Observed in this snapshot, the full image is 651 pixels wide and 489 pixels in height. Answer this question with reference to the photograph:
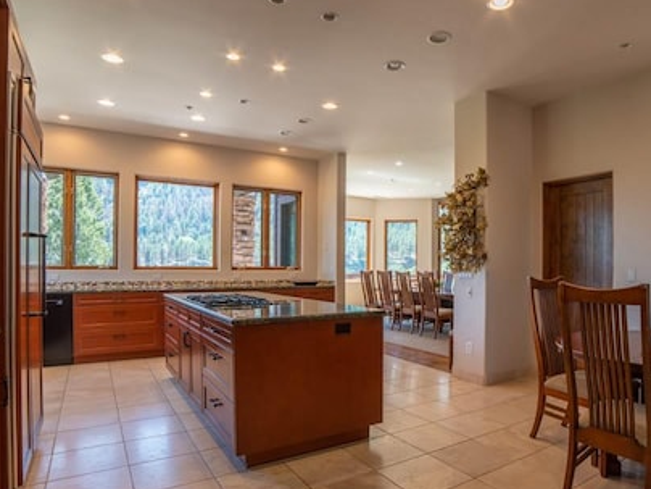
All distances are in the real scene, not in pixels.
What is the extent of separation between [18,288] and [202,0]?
2018 millimetres

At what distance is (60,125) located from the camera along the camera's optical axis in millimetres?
5948

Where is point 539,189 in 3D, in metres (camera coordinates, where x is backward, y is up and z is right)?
(-4.67, 0.59, 2.31)

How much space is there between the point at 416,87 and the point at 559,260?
92.1 inches

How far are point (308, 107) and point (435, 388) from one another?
3.21 m

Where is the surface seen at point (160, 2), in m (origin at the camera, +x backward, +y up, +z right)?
(-3.13, 1.54, -1.03)

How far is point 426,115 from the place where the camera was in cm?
519

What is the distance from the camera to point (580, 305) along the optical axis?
6.26ft

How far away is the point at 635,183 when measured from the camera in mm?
3795

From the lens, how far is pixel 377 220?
11.8 metres

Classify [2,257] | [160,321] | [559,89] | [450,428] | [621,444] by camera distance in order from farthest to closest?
[160,321] → [559,89] → [450,428] → [2,257] → [621,444]

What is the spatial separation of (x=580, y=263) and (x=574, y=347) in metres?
2.62

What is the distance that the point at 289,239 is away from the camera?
728 cm

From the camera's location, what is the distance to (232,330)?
2.65m

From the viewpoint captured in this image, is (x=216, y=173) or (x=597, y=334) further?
(x=216, y=173)

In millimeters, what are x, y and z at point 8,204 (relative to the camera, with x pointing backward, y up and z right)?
(-2288, 178, -1430)

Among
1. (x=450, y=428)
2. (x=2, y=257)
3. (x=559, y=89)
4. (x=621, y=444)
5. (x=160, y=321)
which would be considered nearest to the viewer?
(x=621, y=444)

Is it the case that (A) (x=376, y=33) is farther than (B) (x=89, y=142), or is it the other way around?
(B) (x=89, y=142)

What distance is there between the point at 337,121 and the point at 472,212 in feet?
6.84

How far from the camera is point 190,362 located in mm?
3690

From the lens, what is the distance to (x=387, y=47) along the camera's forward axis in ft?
11.7

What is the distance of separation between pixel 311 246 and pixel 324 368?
4.59 m

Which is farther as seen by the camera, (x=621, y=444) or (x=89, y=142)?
(x=89, y=142)
